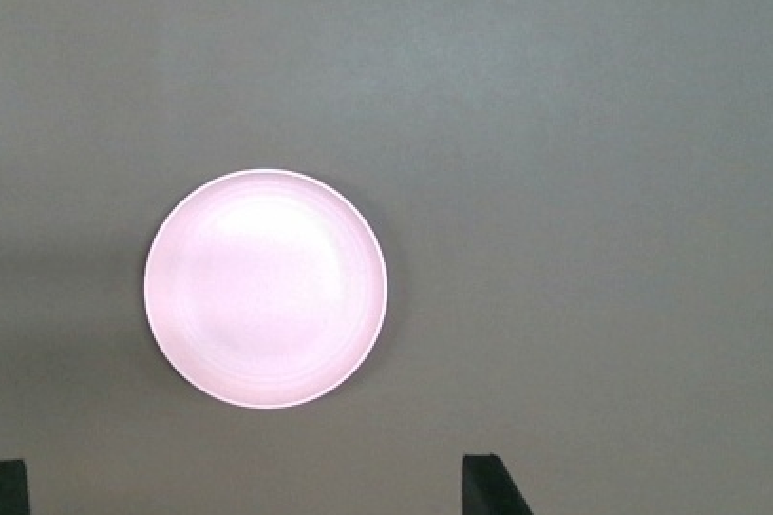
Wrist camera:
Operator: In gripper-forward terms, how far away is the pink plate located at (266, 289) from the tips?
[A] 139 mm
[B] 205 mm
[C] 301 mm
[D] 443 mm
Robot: [D]
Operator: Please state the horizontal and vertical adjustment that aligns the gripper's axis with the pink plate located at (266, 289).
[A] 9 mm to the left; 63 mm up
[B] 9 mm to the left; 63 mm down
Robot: [B]
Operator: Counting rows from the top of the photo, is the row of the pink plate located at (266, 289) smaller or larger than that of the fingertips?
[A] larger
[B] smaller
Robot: [B]
